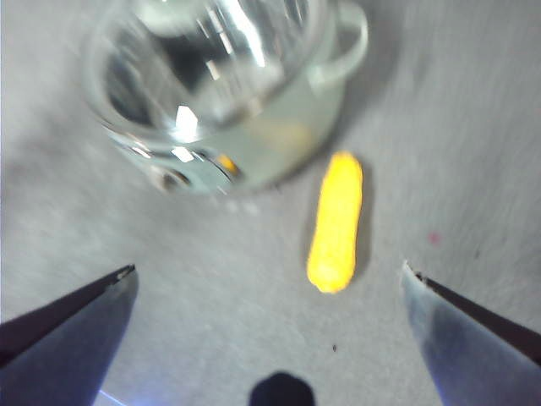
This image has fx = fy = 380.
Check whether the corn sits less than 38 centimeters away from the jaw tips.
Yes.
